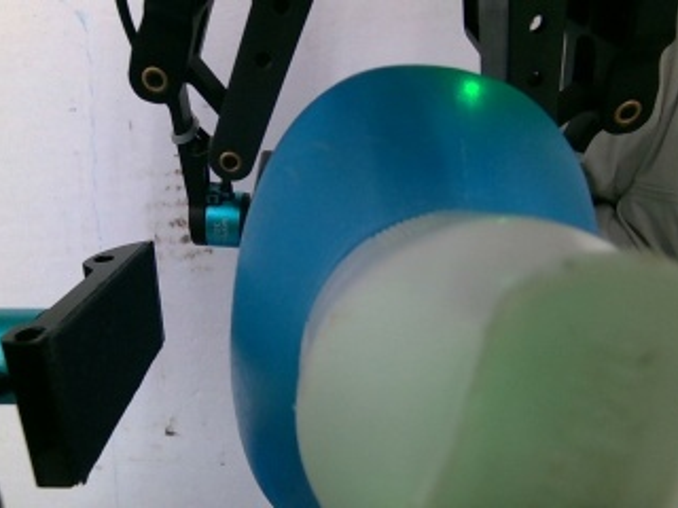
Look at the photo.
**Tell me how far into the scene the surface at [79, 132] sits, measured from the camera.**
29.3 cm

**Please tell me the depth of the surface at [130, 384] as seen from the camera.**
10.4 cm

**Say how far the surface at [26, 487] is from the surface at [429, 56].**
40.7 cm

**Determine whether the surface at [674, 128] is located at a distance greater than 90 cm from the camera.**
No

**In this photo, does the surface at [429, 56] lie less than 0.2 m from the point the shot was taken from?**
No

